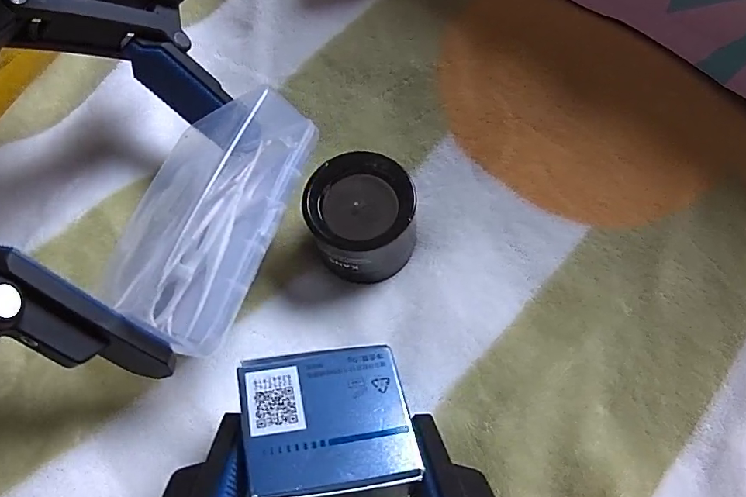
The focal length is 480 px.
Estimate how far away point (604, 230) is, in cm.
14.1
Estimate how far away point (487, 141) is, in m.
0.16
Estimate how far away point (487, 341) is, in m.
0.14
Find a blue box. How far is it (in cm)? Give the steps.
Position in the image: (329, 443)
Edges: (244, 450), (411, 427)
Apparent span = sqrt((411 - 244)^2 + (450 - 427)^2) = 169 px
True span ≈ 3.6 cm
Depth = focal length * true span / apparent span = 480 * 3.6 / 169 = 10.2 cm
